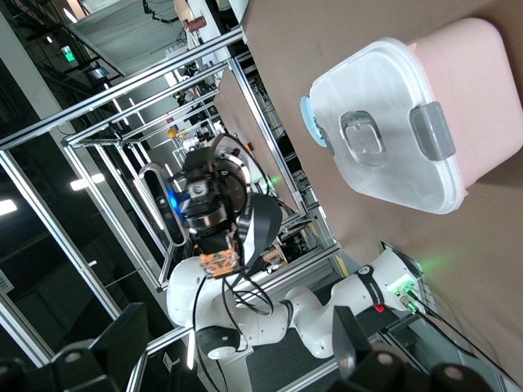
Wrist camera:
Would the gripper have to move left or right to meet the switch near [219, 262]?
left

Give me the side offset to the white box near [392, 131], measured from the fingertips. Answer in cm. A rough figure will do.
18 right

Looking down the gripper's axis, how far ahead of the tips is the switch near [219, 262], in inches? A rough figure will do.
13

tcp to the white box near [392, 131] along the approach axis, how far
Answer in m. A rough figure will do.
0.27

